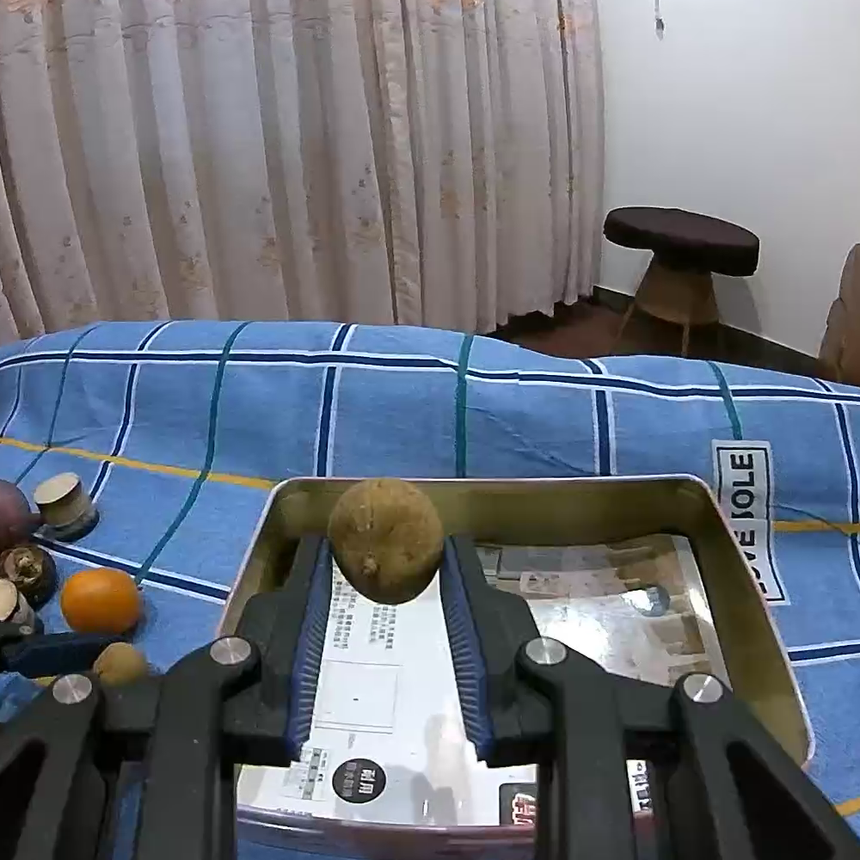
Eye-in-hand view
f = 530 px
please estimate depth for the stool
Approx. 1502 mm.
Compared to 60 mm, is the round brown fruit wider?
Nope.
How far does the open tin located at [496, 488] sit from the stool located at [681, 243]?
Approx. 1706 mm.
